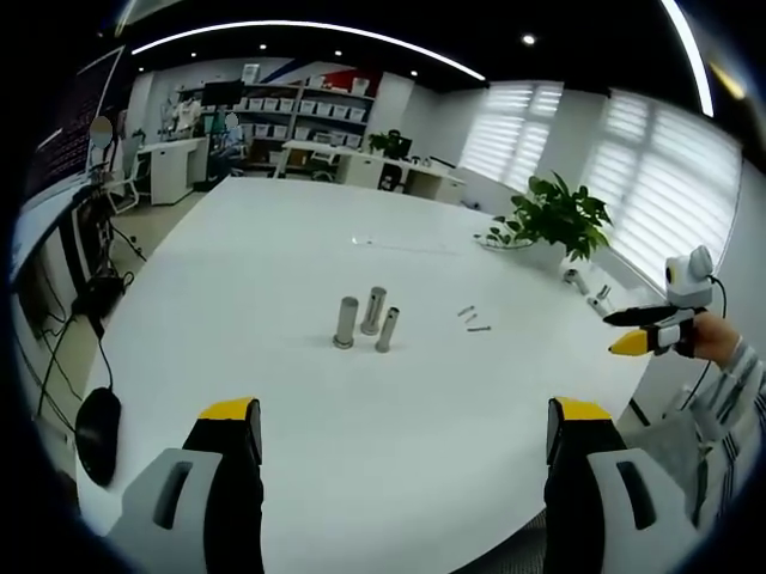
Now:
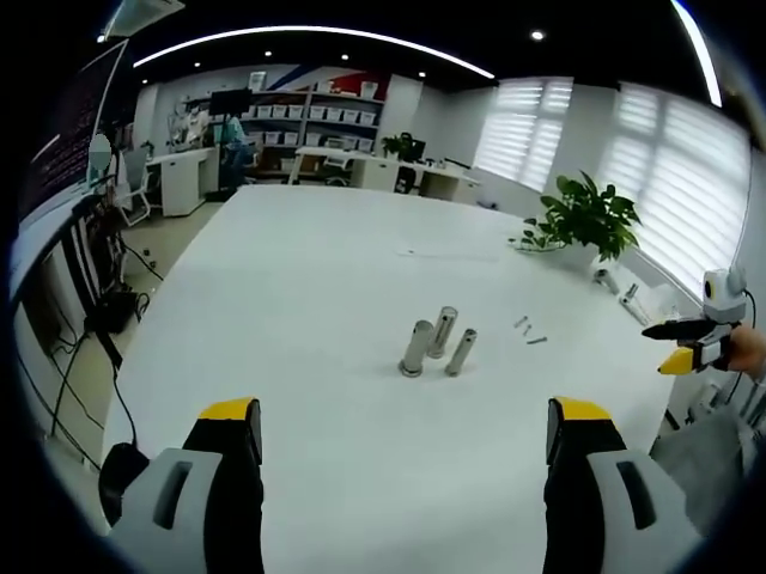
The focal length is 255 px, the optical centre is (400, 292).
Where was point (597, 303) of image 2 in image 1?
[562, 301]
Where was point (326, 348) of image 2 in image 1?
[273, 321]
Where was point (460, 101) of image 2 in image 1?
[450, 101]
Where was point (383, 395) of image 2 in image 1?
[315, 362]
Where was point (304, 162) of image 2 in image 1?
[291, 155]
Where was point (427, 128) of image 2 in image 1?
[416, 127]
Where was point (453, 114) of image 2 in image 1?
[442, 113]
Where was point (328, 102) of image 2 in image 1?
[319, 97]
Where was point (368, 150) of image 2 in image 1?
[355, 146]
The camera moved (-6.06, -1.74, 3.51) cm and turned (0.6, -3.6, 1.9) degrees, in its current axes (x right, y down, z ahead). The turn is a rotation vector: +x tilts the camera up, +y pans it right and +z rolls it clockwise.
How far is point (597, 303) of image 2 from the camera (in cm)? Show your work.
Match in image 1: (562, 301)
Lens distortion: too large to triangulate
Depth by eye ≈ 58.8 cm
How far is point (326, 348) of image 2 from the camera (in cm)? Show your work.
Match in image 1: (273, 321)
Lens distortion: too large to triangulate
Depth by eye ≈ 27.6 cm
